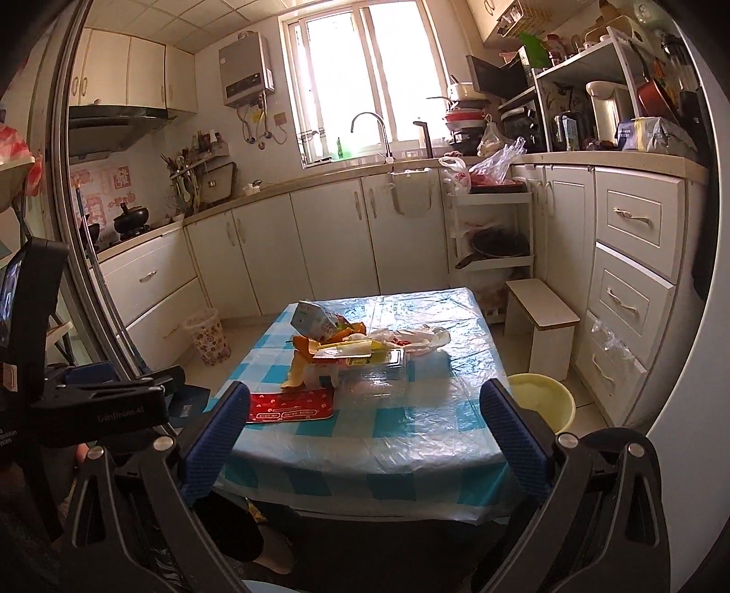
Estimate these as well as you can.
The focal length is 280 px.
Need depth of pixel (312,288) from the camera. Somewhere near 151.1 centimetres.
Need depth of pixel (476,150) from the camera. Somewhere near 129.9 centimetres.
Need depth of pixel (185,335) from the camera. Somewhere near 137.8 centimetres.
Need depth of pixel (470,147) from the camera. Somewhere near 132.4 centimetres.
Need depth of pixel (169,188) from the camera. Somewhere near 165.9 centimetres.
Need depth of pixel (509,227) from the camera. Somewhere near 120.3 centimetres.
